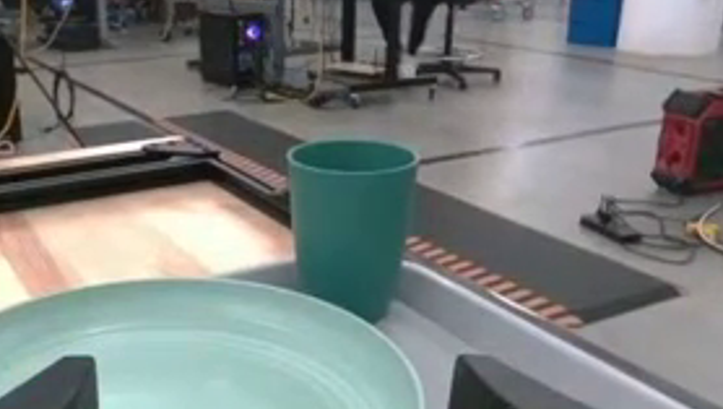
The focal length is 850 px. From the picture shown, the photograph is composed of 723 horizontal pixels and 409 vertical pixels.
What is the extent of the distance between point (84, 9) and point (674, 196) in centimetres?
378.2

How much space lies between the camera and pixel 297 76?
569.2 cm

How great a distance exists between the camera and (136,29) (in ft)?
18.739

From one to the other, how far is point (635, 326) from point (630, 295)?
0.229m

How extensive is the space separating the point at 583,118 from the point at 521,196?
1.420 metres

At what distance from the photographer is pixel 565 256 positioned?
314.8 cm

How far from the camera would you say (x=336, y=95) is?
5.380m

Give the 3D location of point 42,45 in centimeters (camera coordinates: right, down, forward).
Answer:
(-214.3, -108.2, 546.6)

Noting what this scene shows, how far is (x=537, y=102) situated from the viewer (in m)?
5.395

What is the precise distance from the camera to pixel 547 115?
16.578 feet

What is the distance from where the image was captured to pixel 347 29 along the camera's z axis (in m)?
5.493

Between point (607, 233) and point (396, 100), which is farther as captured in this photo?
point (396, 100)

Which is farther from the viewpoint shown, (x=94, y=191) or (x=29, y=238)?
(x=94, y=191)

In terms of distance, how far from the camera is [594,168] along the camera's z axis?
13.764 ft

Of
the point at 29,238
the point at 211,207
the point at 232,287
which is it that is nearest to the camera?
the point at 232,287

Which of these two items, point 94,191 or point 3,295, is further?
point 94,191

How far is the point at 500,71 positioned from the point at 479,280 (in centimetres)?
325.2

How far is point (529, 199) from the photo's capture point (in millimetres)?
3728

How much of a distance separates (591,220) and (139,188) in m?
2.919

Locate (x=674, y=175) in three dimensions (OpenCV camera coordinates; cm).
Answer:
(128.2, -11.3, 385.4)

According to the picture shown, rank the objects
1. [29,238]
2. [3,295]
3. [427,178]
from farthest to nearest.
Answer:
[427,178] > [29,238] > [3,295]

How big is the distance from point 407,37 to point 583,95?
1300 millimetres

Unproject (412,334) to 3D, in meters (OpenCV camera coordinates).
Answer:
(0.029, 0.080, 0.532)
